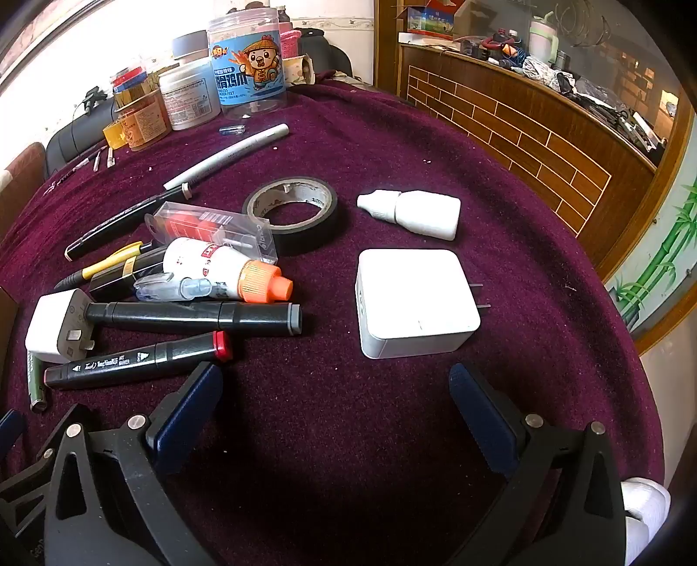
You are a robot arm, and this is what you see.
**Question:** Work out how far the spot at (553, 397) is from the camera's viewpoint. (in centimetres)
**Answer:** 9.5 cm

**Question:** Can you tell how much farther the camera is from the spot at (130, 391) than from the spot at (485, 418)? (in centimetres)
**Answer:** 2.9 cm

**Question:** Please tell me the depth of the spot at (227, 500) as seen from the camera. (in centimetres)
**Answer:** 7.7 cm

**Question:** i need the depth for the spot at (207, 373)
(in centimetres)
**Answer:** 9.5 cm

**Question:** what depth is the spot at (404, 264) at
(in centimetres)
**Answer:** 11.7 cm

**Question:** For this image, determine the depth of the spot at (134, 379). (in centimetres)
**Answer:** 10.0 cm

